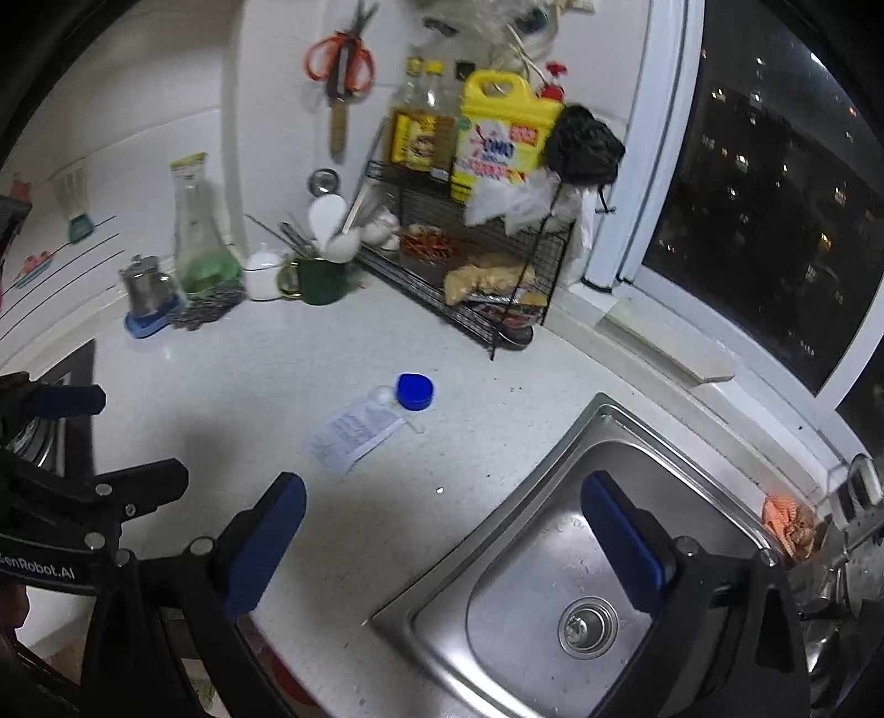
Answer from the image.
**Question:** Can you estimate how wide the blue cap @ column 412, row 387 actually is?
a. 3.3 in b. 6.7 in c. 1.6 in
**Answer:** c

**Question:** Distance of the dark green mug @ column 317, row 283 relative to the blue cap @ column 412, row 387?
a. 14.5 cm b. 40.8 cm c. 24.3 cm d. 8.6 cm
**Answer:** c

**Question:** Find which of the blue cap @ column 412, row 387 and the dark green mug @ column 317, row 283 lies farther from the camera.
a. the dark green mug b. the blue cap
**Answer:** a

